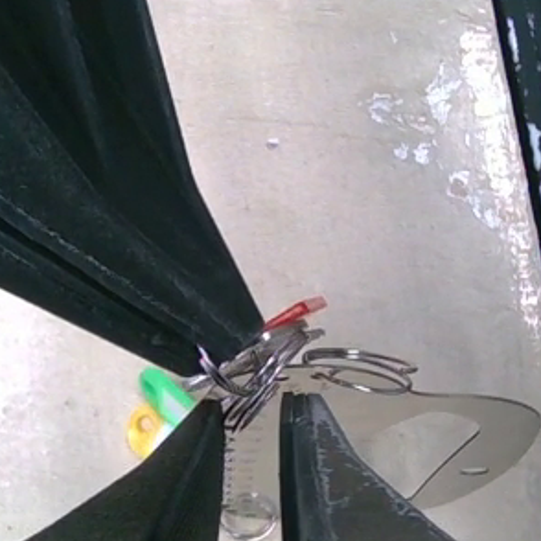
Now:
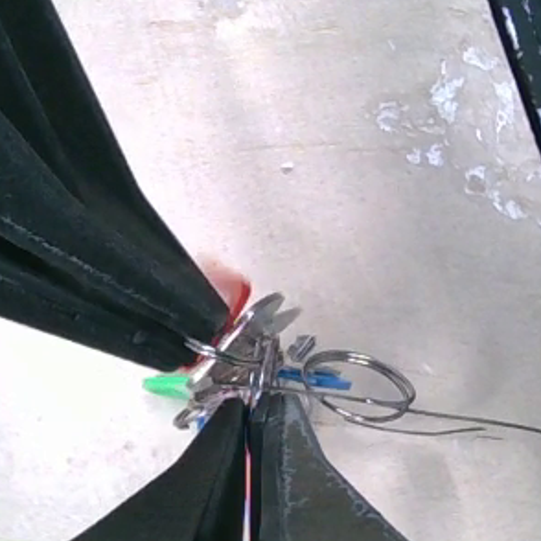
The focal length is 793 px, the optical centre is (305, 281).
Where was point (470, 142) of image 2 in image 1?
[457, 146]
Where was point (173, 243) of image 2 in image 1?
moved
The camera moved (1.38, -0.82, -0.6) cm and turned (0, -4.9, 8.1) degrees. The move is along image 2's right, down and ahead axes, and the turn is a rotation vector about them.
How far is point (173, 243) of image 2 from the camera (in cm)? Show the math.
In image 1: it moved, so can't triangulate
Estimated depth ≈ 14.3 cm
